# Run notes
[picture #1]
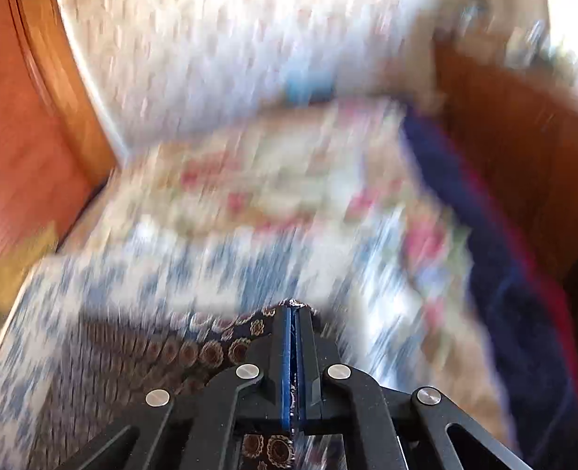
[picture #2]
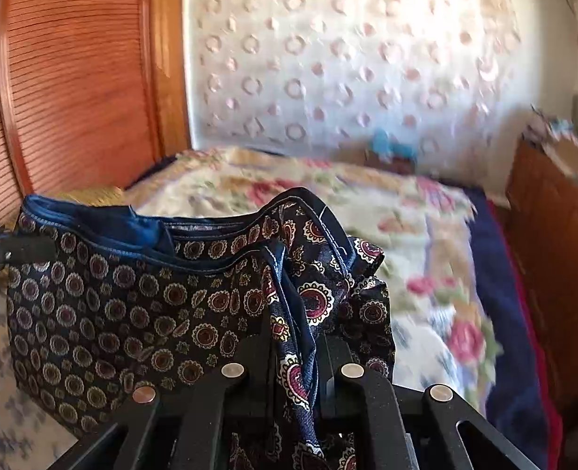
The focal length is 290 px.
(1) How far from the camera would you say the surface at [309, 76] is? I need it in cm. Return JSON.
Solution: {"result_cm": 184.7}
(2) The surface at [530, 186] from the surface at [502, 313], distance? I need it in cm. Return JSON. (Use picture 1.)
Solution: {"result_cm": 88.8}
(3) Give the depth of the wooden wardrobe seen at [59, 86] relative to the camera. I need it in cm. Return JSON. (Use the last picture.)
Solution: {"result_cm": 70.7}
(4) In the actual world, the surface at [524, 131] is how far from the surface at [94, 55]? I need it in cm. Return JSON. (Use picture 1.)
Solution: {"result_cm": 275.6}
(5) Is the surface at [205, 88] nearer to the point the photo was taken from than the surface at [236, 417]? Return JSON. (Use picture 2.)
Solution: {"result": false}
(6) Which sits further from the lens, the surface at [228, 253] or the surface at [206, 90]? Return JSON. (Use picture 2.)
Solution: {"result": "surface at [206, 90]"}
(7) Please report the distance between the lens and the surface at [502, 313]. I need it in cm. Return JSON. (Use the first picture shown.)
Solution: {"result_cm": 46.9}
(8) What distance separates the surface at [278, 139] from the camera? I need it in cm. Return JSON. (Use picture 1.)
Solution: {"result_cm": 124.2}
